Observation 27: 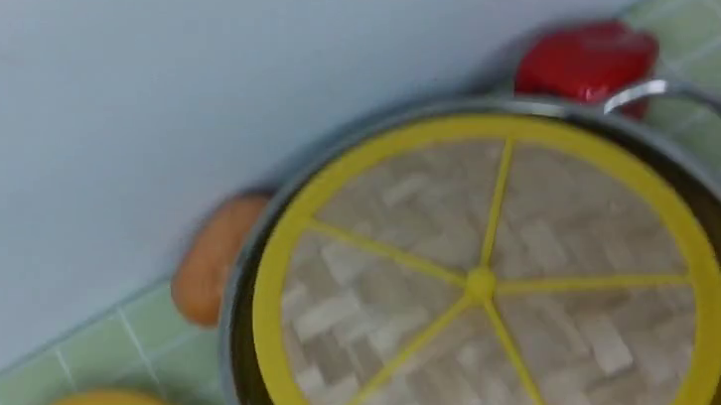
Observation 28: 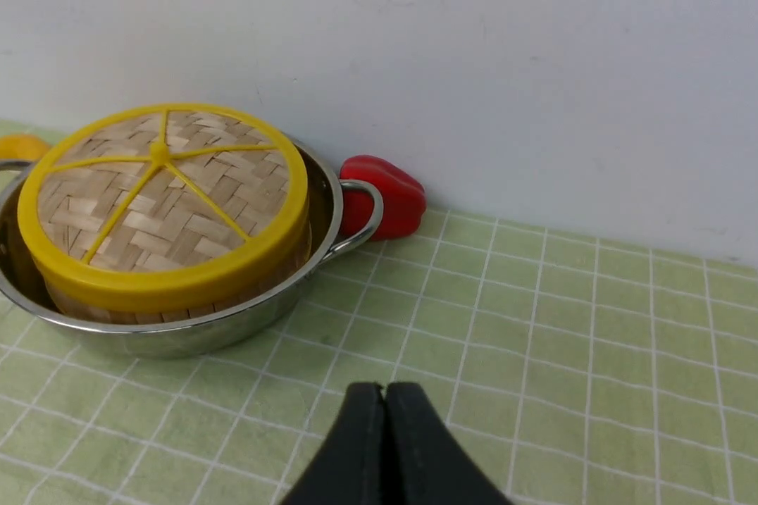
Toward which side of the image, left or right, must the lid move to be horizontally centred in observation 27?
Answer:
left
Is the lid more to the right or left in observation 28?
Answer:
left
